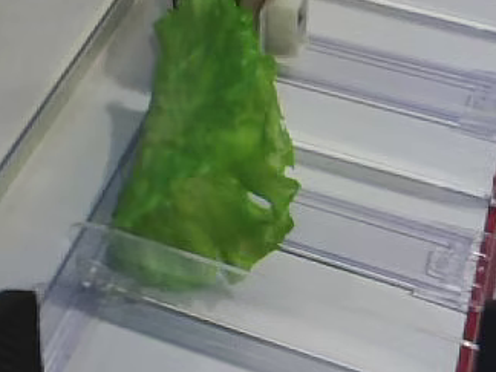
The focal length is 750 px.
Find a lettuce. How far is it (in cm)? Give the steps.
Pixel: (208, 193)
Endpoints: (196, 253), (249, 12)
Apparent span = sqrt((249 - 196)**2 + (253 - 12)**2) = 247 px
Actual span ~ 10.2 cm
Distance = focal length * actual span / apparent span = 750 * 10.2 / 247 = 31.0 cm
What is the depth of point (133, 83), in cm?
40.8
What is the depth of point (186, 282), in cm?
32.9
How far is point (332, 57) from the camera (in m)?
0.419
